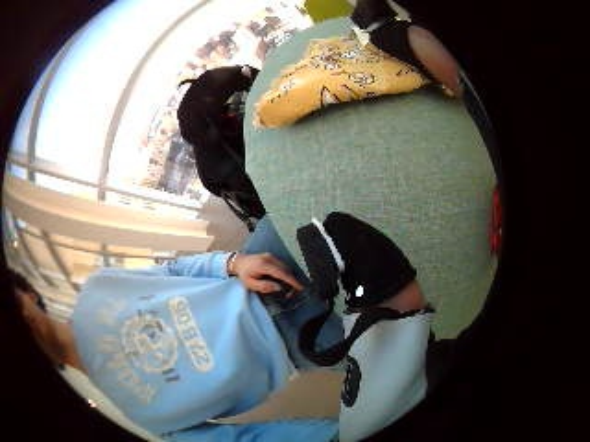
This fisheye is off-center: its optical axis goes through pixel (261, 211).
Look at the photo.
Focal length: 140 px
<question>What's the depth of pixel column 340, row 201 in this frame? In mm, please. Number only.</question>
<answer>146</answer>
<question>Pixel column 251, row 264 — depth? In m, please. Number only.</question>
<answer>0.268</answer>
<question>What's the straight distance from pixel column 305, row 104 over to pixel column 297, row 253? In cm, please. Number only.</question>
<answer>19.9</answer>
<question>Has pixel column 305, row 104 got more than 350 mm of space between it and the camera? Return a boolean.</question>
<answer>false</answer>
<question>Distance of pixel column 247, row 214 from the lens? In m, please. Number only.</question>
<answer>0.908</answer>
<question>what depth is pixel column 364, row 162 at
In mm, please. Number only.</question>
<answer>132</answer>
